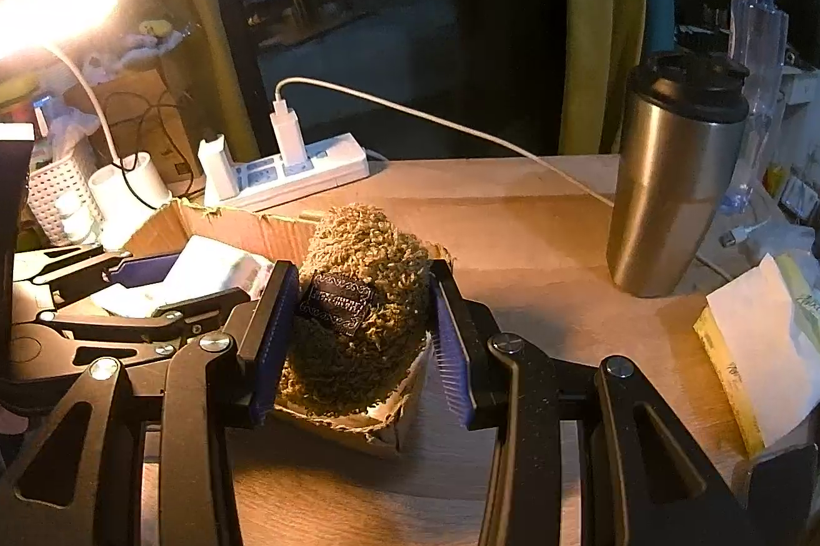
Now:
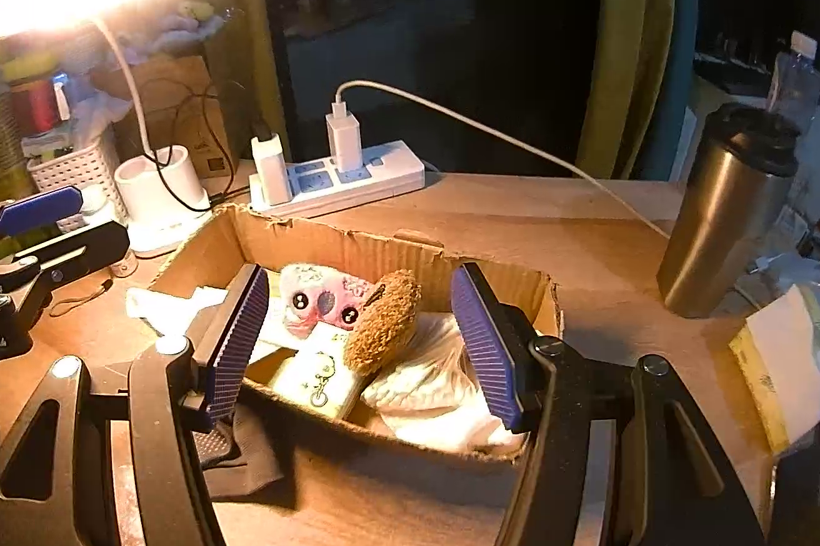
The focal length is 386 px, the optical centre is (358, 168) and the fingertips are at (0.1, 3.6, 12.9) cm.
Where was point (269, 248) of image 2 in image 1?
[208, 236]
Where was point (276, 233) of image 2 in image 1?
[210, 222]
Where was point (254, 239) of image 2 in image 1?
[196, 229]
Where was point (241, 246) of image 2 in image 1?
[188, 236]
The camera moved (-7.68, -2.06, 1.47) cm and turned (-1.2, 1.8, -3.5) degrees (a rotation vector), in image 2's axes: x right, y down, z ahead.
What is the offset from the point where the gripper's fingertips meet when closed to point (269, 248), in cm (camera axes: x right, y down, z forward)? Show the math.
Match in image 1: (208, 236)
Lens distortion: too large to triangulate
Estimated depth ≈ 31.7 cm
Right of the camera ≈ -7.6 cm
Down from the camera ≈ 6.7 cm
From the fingertips = (right, down, depth) - fingertips = (-7.6, 6.7, 31.7) - (0.1, 3.6, 12.9) = (-7.7, 3.1, 18.8) cm
Between the fingers? no
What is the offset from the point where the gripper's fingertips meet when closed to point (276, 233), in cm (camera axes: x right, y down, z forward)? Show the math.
Match in image 1: (210, 222)
Lens distortion: too large to triangulate
Estimated depth ≈ 30.5 cm
Right of the camera ≈ -6.7 cm
Down from the camera ≈ 5.2 cm
From the fingertips = (right, down, depth) - fingertips = (-6.7, 5.2, 30.5) - (0.1, 3.6, 12.9) = (-6.8, 1.6, 17.6) cm
Between the fingers? no
